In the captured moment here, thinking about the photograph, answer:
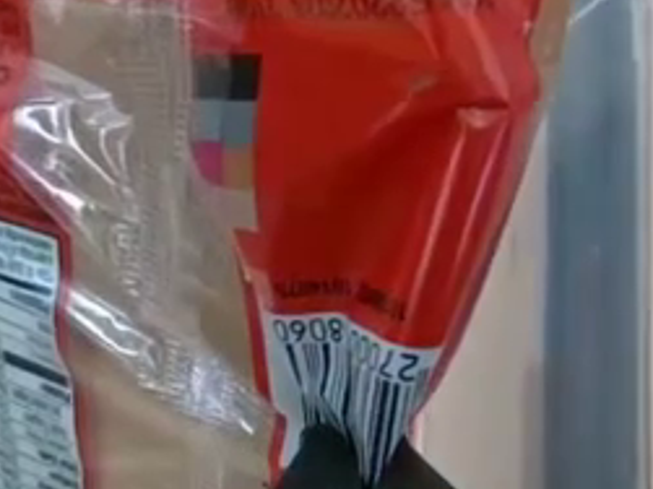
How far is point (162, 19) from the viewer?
0.377ft

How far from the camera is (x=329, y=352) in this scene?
0.103 m

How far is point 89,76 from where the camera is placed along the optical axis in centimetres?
12.0

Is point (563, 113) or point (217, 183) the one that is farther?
point (563, 113)

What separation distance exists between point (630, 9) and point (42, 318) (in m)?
0.256

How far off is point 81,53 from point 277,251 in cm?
4.2

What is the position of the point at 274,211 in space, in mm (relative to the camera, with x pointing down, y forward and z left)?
(-4, 106, 7)

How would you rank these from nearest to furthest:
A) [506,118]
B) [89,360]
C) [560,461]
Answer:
[506,118]
[89,360]
[560,461]

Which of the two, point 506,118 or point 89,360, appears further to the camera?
point 89,360

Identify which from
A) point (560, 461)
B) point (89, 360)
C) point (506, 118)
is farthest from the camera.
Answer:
point (560, 461)

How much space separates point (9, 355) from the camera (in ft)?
0.421

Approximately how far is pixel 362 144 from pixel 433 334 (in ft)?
0.079

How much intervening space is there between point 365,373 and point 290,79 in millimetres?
37

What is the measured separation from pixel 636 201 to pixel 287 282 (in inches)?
8.67

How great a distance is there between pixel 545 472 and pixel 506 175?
19.0 cm

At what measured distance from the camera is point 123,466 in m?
0.128

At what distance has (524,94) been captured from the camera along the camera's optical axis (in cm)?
9.9

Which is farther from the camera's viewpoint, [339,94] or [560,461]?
[560,461]

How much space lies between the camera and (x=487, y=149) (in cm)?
9.9

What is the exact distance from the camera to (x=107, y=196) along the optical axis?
12.1 centimetres

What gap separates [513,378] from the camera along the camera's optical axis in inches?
10.71

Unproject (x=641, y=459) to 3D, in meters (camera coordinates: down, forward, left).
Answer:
(0.069, 0.274, -0.100)

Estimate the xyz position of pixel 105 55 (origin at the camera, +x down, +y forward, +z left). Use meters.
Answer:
(-0.026, 0.119, 0.031)
